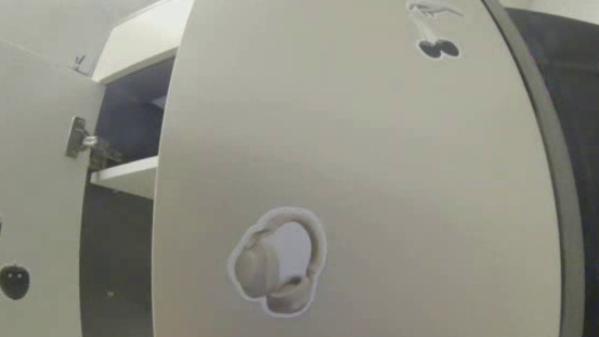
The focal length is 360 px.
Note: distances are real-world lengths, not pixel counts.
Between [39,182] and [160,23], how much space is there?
295 millimetres

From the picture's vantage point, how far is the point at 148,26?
0.452m

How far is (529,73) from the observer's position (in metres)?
0.242

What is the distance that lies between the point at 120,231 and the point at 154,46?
29.8 cm

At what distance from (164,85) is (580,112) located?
2.541 ft

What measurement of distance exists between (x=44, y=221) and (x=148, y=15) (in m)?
0.373

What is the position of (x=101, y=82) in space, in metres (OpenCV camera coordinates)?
(-0.282, -0.159, 0.441)

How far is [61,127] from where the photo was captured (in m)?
0.364

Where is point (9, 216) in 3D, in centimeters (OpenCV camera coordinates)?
(-30.4, 3.2, 27.1)

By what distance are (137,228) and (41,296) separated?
20.6 centimetres

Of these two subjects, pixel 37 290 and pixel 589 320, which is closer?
pixel 37 290

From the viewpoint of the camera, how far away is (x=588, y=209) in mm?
496

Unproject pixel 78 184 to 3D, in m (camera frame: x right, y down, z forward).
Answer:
(-0.275, 0.007, 0.375)

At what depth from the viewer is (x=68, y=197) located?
35.6cm

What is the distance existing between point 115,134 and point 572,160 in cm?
79.4

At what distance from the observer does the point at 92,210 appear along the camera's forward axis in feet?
1.323

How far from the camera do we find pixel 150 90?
49.0 centimetres

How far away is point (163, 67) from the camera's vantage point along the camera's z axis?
43.5cm

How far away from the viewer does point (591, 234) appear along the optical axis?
1.579 feet
